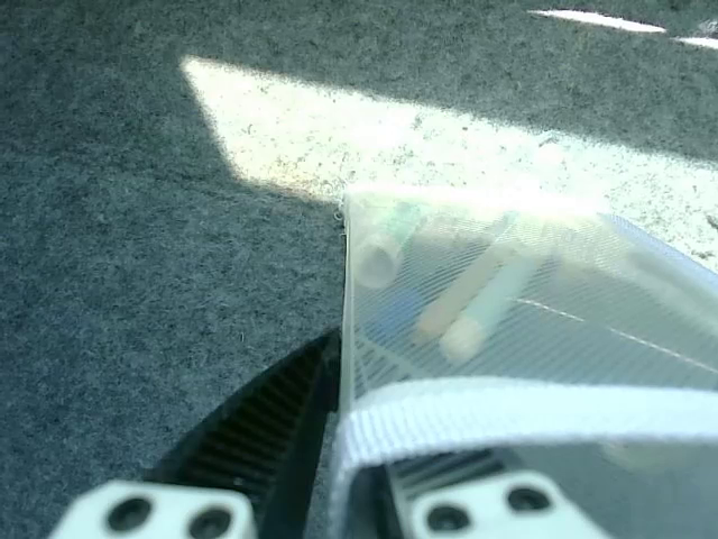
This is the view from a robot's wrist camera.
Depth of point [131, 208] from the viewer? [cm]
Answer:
28.1 cm
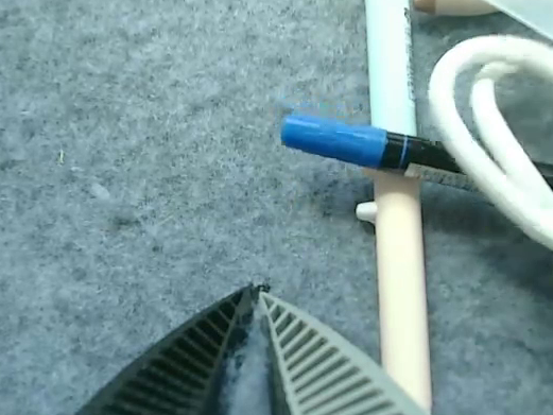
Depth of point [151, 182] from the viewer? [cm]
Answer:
14.9 cm
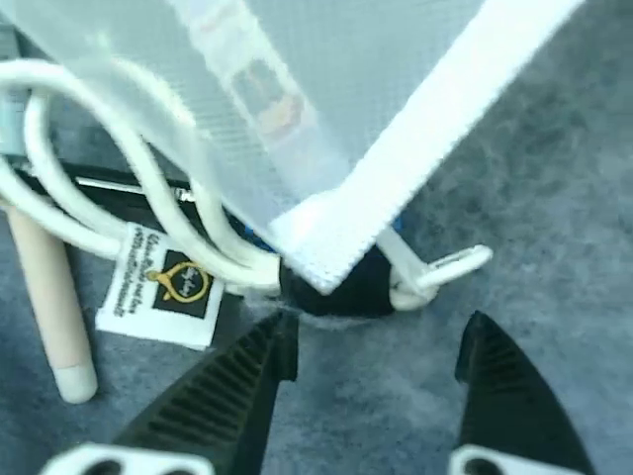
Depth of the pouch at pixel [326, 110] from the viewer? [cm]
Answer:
11.7 cm
